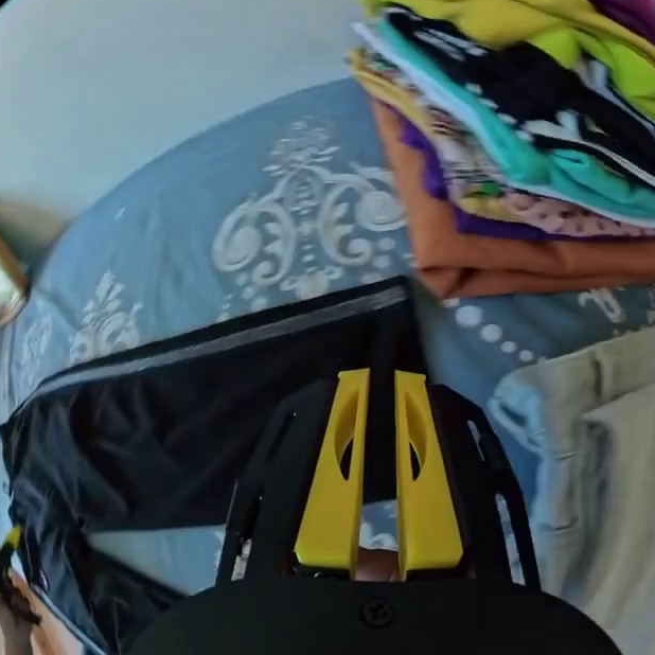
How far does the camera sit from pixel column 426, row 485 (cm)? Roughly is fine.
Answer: around 7 centimeters
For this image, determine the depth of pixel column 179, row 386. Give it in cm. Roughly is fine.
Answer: around 28 centimeters
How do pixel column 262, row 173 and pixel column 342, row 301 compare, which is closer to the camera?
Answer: pixel column 342, row 301
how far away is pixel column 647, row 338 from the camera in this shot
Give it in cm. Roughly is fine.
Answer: around 12 centimeters
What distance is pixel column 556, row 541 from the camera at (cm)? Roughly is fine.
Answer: around 9 centimeters
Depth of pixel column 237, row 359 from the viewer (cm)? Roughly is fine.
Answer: around 27 centimeters
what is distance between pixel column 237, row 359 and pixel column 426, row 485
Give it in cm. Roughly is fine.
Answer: around 23 centimeters
